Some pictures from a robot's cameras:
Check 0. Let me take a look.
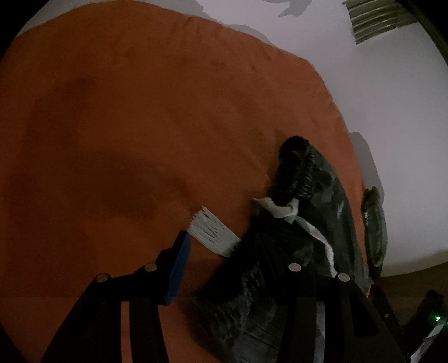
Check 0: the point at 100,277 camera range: 7 centimetres
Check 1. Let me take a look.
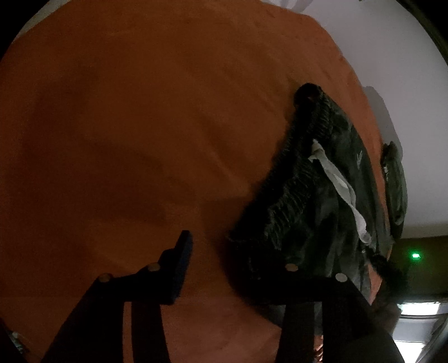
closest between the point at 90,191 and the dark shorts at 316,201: The point at 90,191
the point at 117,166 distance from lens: 16 centimetres
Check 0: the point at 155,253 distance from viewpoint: 16 centimetres
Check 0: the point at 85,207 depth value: 13 centimetres
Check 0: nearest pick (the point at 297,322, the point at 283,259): The point at 297,322
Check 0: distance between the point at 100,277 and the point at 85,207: 10 centimetres
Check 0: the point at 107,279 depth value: 7 centimetres
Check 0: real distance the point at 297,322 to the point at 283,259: 5 centimetres
